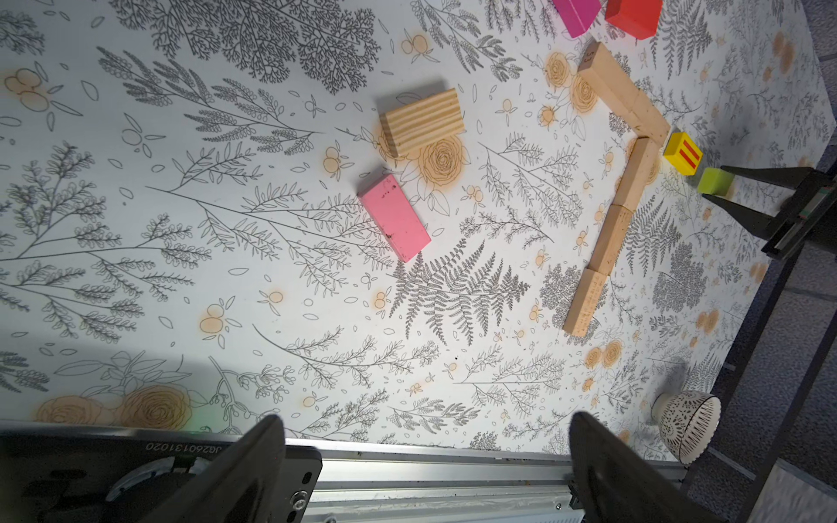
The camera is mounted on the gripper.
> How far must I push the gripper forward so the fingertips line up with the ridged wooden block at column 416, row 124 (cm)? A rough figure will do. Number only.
17
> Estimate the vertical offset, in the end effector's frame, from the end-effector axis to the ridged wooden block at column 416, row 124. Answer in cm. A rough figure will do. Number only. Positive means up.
7
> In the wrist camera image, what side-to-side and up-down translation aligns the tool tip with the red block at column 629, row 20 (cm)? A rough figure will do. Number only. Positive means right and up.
(20, 15)
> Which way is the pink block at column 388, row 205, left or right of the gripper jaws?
left
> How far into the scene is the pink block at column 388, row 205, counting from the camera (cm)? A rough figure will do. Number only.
22
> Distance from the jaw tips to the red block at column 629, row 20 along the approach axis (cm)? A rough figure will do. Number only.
28
